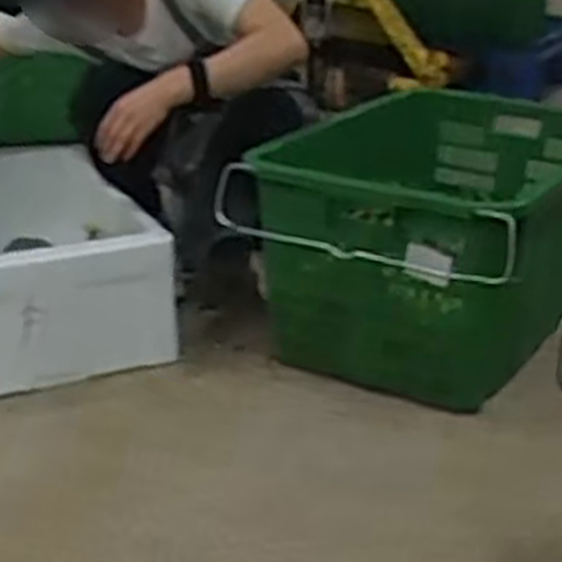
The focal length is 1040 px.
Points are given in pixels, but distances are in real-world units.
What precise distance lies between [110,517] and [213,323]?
0.59 m

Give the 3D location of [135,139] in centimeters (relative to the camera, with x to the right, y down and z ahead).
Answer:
(-22.1, -21.5, 163.7)

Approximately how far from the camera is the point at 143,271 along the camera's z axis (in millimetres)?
1665

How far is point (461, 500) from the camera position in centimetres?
140.0

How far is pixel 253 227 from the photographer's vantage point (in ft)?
5.27

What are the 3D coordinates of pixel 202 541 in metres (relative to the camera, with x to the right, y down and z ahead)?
(-0.100, 0.331, 1.316)

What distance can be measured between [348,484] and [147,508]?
27.6 cm

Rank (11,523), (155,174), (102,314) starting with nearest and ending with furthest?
1. (11,523)
2. (102,314)
3. (155,174)

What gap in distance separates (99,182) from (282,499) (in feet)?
2.44

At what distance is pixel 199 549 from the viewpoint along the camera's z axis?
1305 mm

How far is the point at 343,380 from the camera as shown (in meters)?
1.71

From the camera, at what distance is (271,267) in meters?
1.65

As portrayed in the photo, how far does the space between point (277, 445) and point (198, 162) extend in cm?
58.3

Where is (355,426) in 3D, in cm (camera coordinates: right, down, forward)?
(11.4, 22.3, 157.9)

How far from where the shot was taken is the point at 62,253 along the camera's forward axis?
1.60 meters

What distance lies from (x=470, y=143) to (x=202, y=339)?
26.13 inches

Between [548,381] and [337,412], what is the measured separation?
0.36 meters

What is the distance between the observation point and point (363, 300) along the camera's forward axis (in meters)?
1.59

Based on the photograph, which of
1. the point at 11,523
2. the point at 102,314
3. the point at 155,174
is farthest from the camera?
the point at 155,174

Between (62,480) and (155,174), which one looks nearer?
(62,480)

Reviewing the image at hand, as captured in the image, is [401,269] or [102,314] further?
[102,314]

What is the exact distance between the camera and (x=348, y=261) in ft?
4.98
